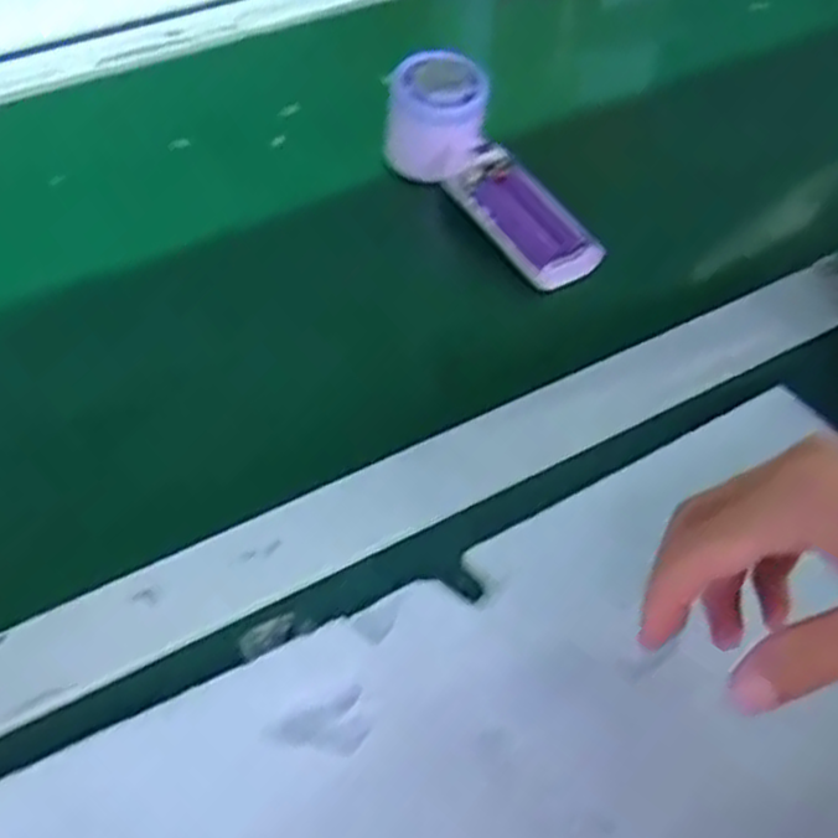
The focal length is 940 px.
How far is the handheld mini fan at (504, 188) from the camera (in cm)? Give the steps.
Edge pixels: (400, 63), (553, 291)
Real size ≈ 15.3 cm
Size in the image = √((553 - 400)² + (291 - 63)²) = 275 px
Depth = focal length × real size / size in the image = 940 × 15.3 / 275 = 52.3 cm
